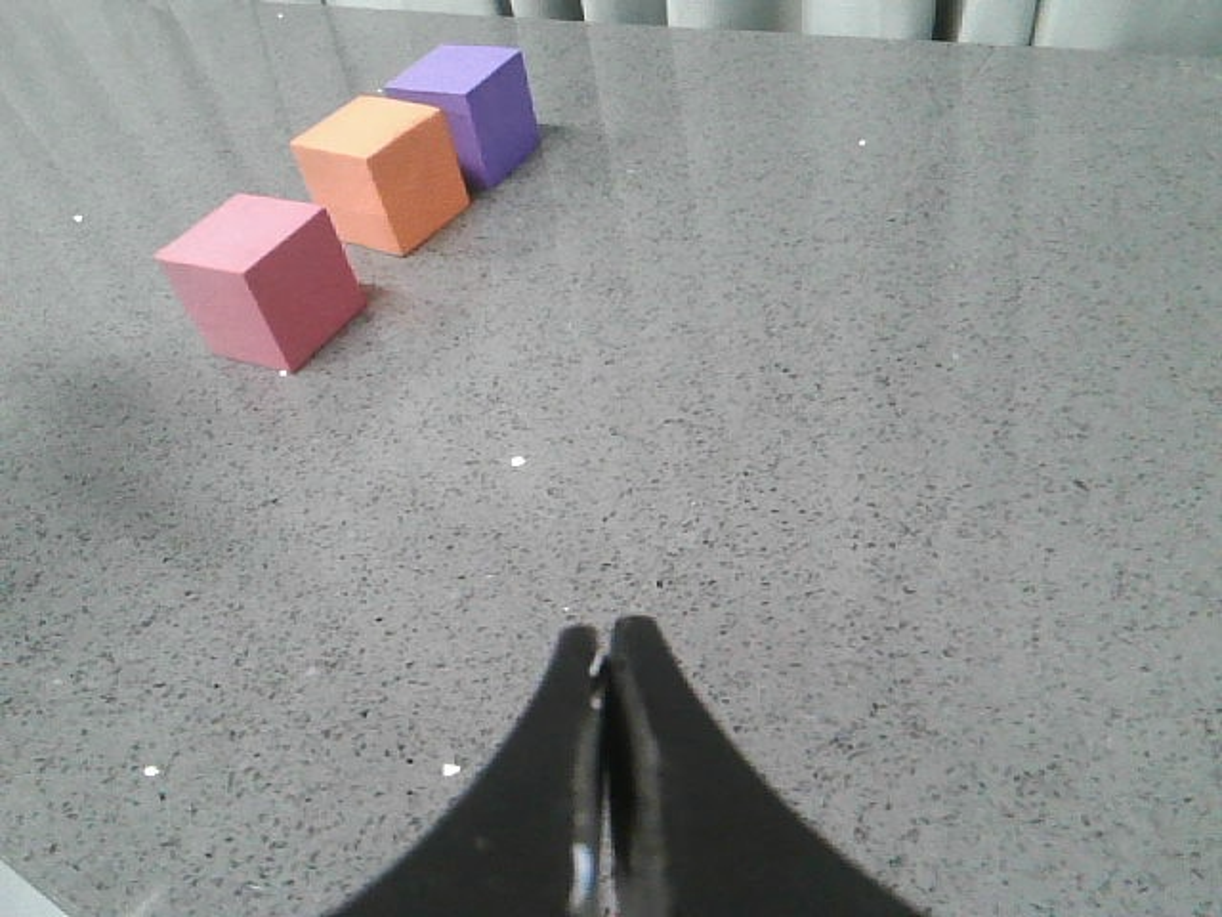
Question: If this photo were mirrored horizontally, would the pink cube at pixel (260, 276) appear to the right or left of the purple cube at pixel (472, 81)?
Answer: right

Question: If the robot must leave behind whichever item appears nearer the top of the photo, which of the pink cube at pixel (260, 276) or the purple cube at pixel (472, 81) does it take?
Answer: the pink cube

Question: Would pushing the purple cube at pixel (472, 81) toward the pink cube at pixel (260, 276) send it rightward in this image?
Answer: no

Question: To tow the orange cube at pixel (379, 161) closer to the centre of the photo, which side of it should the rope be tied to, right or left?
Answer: right

